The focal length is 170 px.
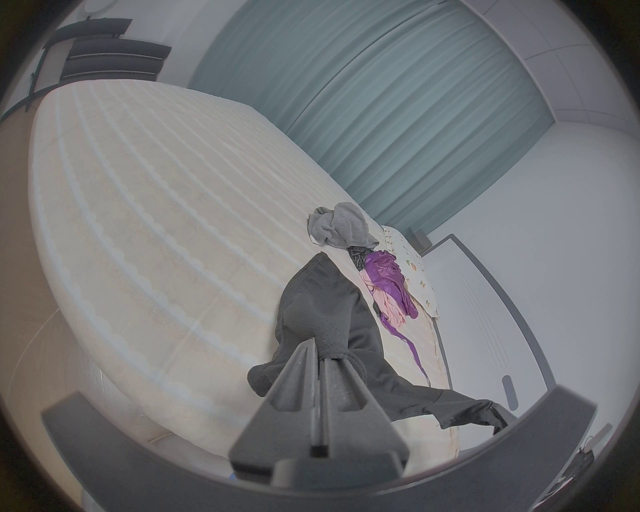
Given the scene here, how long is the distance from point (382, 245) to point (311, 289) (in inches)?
31.81

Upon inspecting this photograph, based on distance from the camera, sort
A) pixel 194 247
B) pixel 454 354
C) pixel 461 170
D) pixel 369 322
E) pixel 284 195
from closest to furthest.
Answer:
pixel 194 247 → pixel 369 322 → pixel 284 195 → pixel 454 354 → pixel 461 170

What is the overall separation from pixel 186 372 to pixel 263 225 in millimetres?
319

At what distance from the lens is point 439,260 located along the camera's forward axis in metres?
1.19

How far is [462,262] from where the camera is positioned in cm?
98.9

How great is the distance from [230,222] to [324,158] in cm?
144.8

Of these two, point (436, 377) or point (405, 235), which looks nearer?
point (436, 377)

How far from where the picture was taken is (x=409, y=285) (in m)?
0.84

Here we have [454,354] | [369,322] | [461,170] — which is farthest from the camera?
[461,170]

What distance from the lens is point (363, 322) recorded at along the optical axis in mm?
404

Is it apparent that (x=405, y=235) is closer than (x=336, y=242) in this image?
No

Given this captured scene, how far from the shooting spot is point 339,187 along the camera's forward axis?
1.22 meters

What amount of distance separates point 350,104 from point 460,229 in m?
1.44

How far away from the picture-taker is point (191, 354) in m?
0.16

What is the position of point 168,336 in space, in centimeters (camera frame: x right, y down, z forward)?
(-17.8, 9.4, 15.0)

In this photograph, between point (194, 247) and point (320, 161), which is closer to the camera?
point (194, 247)

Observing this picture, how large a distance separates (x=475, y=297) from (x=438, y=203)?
3.509 ft

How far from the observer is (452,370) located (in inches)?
23.23

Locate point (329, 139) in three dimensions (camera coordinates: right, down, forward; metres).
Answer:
(0.094, -1.051, 1.383)

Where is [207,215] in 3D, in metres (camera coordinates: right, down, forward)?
(-0.212, -0.077, 0.288)

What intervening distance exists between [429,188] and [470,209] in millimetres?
444

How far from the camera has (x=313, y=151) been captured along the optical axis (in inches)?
57.63

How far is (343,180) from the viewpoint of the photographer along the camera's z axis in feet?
5.09
